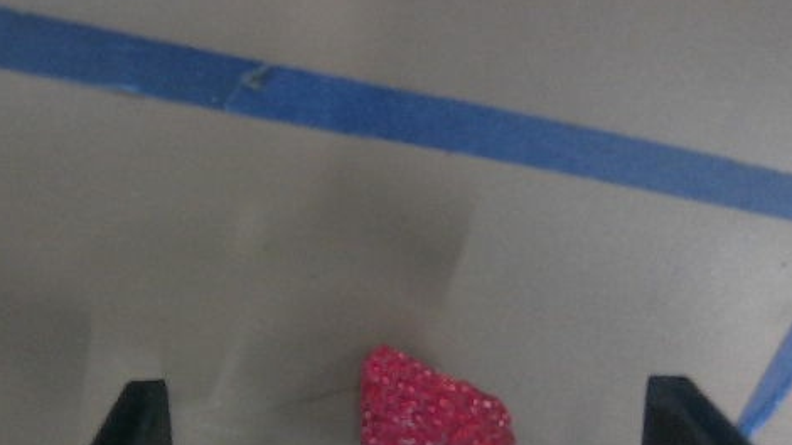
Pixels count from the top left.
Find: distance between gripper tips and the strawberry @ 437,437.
18mm
